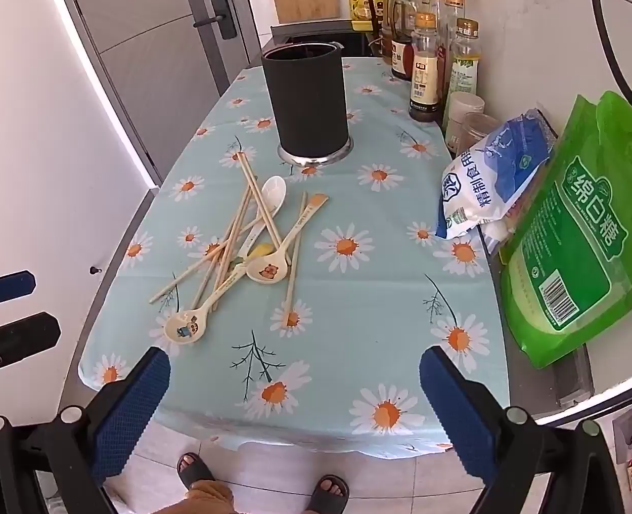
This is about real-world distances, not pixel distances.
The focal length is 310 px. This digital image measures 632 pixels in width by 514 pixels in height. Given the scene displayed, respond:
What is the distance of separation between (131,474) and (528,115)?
1.604 metres

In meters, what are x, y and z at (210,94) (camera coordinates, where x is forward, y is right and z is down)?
(1.370, -0.524, -0.837)

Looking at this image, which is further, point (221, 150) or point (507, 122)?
point (221, 150)

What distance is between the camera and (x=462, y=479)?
81.5cm

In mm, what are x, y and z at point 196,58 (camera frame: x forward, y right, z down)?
(1198, -556, -967)

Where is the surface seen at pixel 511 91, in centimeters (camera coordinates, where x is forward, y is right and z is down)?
(31.3, 26.8, -22.2)

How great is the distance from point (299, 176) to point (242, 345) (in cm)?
25.1

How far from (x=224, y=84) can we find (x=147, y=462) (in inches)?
69.60

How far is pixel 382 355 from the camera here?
269 millimetres

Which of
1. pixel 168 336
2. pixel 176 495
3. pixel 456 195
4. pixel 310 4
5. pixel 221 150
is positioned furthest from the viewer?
pixel 310 4

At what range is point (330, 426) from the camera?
235 mm

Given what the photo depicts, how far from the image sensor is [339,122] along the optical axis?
41.6cm

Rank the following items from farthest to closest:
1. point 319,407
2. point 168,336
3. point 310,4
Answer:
point 310,4, point 168,336, point 319,407

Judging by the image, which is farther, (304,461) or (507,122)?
(304,461)

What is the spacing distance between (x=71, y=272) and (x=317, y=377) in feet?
5.214

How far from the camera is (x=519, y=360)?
0.244 m

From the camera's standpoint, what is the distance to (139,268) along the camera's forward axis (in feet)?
1.200

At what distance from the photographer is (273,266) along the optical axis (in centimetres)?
33.9

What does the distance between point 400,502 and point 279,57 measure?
50.01 inches

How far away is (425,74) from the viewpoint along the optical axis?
1.409 ft

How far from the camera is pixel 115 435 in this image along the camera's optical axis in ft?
0.201

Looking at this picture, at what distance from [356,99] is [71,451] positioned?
0.661 meters

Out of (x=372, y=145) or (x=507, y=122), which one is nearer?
(x=507, y=122)
